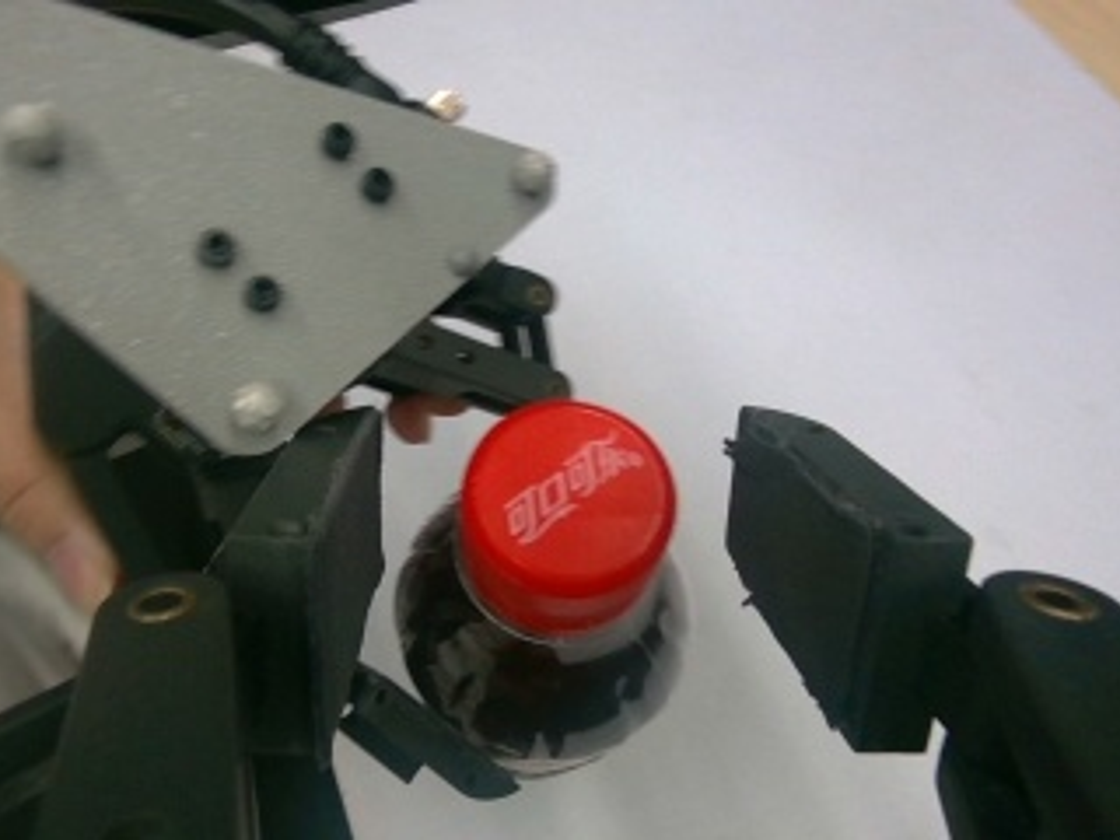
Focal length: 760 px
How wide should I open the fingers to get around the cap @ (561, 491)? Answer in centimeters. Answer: About 2.4 centimeters.
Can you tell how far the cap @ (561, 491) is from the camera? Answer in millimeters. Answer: The cap @ (561, 491) sits about 89 millimeters away.
